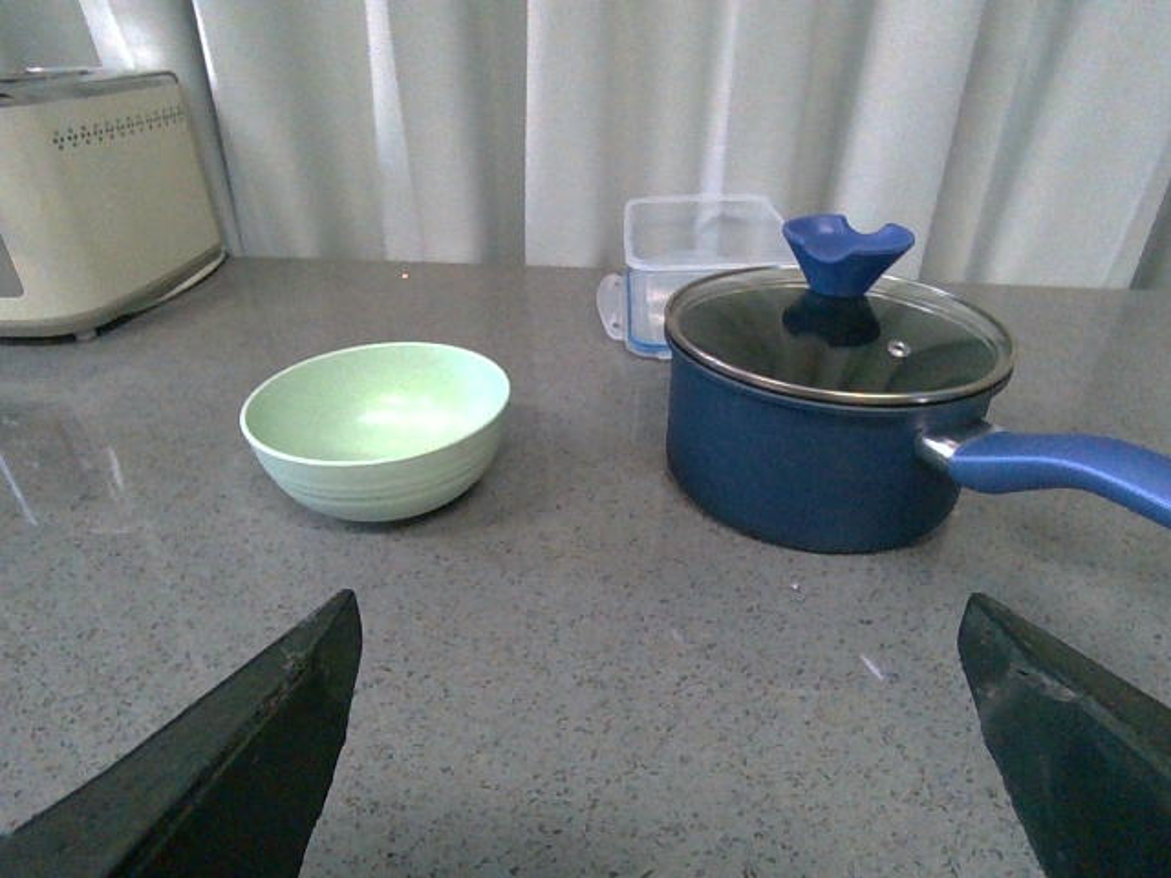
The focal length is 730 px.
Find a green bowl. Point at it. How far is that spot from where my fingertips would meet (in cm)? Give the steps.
Where the fingertips would meet: at (643, 611), depth ≈ 10.0 cm
Green bowl: at (374, 430), depth ≈ 41.6 cm
Forward = object depth − fingertip depth = 41.6 − 10.0 = 31.6 cm
Right of the fingertips ≈ -12.9 cm
Down from the fingertips ≈ -3.2 cm
Straight-line distance = √(forward² + right² + down²) = √(31.6² + (-12.9)² + (-3.2)²) = 34.3 cm
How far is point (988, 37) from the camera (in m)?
0.59
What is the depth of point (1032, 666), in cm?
8.4
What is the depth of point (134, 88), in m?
0.59
